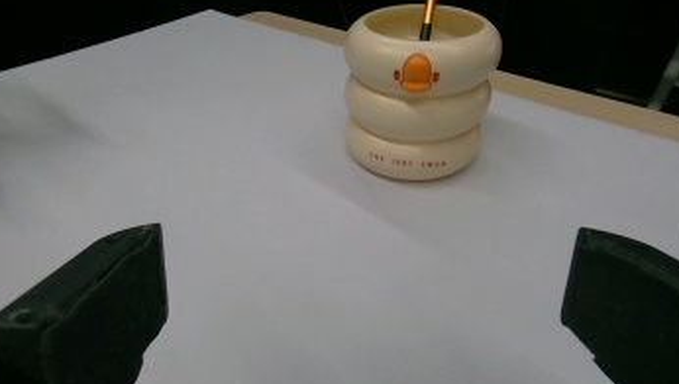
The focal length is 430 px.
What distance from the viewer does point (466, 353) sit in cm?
20.3

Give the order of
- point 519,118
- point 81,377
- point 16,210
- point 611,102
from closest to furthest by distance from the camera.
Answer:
point 81,377, point 16,210, point 519,118, point 611,102

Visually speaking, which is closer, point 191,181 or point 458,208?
point 458,208

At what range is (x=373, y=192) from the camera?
30.1 cm

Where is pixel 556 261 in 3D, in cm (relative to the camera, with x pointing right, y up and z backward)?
(12.3, -4.0, -24.6)

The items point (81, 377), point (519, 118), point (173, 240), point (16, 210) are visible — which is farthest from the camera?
point (519, 118)

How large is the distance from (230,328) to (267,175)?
5.30 inches

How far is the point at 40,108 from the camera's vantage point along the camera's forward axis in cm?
42.4

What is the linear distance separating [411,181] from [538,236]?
91 mm

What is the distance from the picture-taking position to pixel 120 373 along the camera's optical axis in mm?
68

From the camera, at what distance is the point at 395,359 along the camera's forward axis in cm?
20.1

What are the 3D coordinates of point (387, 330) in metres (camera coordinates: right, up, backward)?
(0.024, -0.070, -0.214)

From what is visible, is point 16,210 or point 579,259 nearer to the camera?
point 579,259

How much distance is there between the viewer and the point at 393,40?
26.0 cm

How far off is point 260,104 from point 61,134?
184 millimetres

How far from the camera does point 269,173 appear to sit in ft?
1.062

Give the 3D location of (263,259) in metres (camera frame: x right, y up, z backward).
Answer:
(-0.046, -0.041, -0.255)

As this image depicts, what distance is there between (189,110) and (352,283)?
26.3cm

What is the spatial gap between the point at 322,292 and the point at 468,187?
0.442ft

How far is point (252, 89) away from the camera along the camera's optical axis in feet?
1.455

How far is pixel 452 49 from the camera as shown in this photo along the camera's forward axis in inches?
10.05

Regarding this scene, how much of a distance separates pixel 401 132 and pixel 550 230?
11.0cm

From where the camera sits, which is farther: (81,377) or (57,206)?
(57,206)
